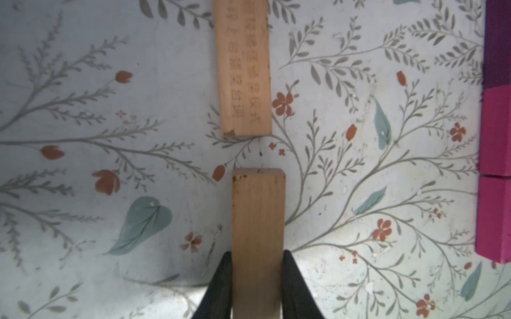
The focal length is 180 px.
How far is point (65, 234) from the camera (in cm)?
8.2
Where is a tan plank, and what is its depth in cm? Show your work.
Position in the image: (240, 16)
Endpoints: (217, 68), (269, 66)
Size in pixels = √((269 − 217)² + (68 − 66)²) = 52 px
True size ≈ 2.3 cm
Distance from the camera = focal length × true size ÷ size in pixels = 180 × 2.3 ÷ 52 = 8.0 cm
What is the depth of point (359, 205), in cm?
11.5
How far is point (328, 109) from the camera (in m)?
0.106
